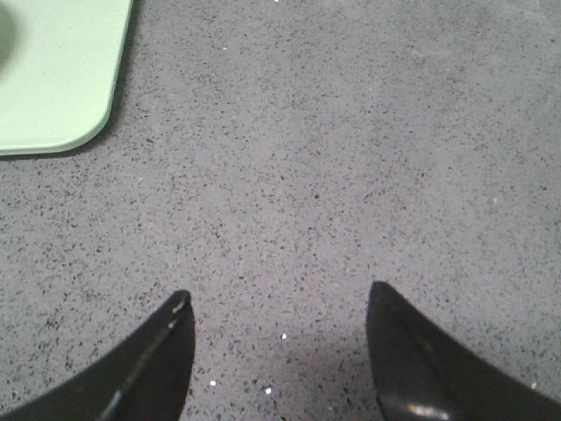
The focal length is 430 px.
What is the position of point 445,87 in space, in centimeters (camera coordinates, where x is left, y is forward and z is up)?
(-13.1, 33.9, 8.8)

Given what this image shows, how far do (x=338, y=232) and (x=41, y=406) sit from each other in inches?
8.42

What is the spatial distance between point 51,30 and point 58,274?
0.781ft

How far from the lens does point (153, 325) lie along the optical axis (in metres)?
0.092

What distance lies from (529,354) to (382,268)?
84 millimetres

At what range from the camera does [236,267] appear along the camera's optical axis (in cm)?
25.3

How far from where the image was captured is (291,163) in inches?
11.68

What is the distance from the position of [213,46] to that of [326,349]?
10.42 inches

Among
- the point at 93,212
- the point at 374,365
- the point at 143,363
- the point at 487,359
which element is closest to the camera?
the point at 143,363

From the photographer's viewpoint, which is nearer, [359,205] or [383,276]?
[383,276]

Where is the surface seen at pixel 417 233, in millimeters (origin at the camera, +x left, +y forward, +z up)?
(-86, 265, -20)

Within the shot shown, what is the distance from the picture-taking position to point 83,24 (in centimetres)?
38.2

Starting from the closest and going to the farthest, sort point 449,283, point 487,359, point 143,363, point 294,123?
1. point 143,363
2. point 487,359
3. point 449,283
4. point 294,123

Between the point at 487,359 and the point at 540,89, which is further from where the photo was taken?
the point at 540,89

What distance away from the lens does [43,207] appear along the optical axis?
277 mm

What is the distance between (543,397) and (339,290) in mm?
181

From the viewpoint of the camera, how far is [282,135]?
0.311 m

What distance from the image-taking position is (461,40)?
1.219 ft

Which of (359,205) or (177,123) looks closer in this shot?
(359,205)

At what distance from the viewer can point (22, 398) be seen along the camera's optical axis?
0.214m

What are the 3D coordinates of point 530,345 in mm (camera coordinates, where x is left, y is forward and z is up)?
(-132, 228, -76)

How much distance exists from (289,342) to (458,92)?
0.763 feet

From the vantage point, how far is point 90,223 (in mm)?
270
